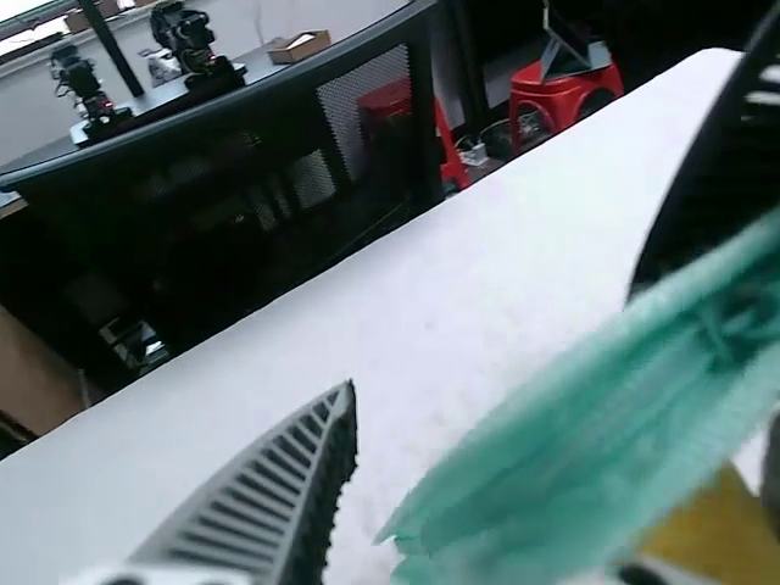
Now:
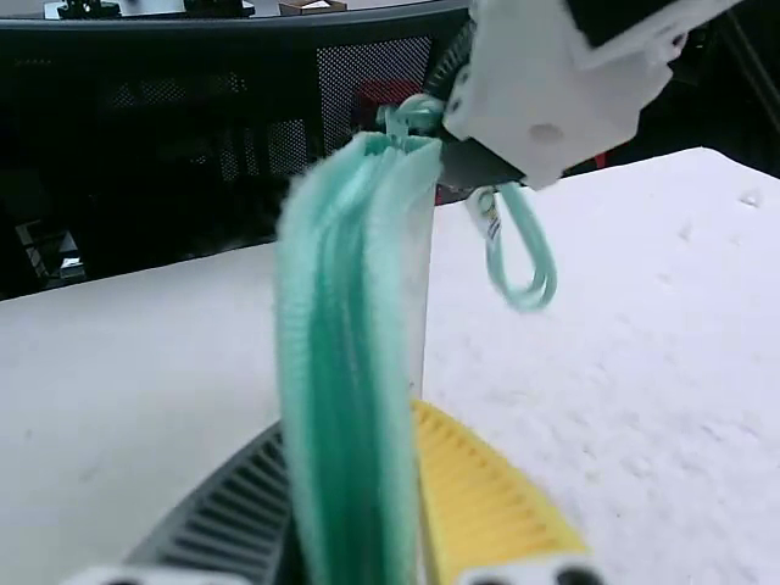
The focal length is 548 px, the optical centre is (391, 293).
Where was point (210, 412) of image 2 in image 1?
hidden
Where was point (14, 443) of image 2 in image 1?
[147, 514]
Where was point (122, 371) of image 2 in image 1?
[219, 430]
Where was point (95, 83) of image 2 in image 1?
[131, 193]
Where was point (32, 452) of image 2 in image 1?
[164, 518]
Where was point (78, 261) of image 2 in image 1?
[160, 344]
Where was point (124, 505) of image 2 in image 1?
hidden
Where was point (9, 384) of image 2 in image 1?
[130, 467]
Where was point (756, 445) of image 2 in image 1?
out of view
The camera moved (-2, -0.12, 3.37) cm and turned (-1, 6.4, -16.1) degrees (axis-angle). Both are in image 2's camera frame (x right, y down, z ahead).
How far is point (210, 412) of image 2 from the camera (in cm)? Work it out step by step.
Match in image 1: hidden, so can't triangulate
Depth by eye ~ 35.0 cm
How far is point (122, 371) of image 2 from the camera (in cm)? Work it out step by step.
Match in image 1: (219, 430)
Lens distortion: small
Corrected for the turn = (219, 430) rotated by (1, -6.4, 16.1) degrees = (119, 362)
Parallax in y = 362 - 371 = -9 px, too small to triangulate
Depth by eye ~ 38.2 cm
